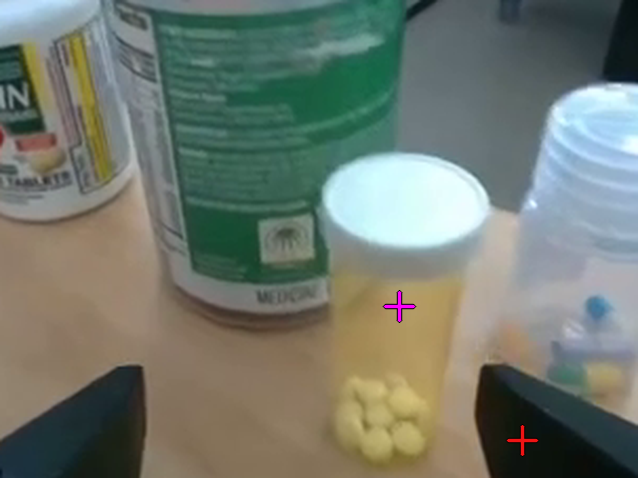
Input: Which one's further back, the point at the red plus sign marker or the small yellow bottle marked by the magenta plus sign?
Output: Ranking the point at the red plus sign marker and the small yellow bottle marked by the magenta plus sign by depth, the farther comes out as the small yellow bottle marked by the magenta plus sign.
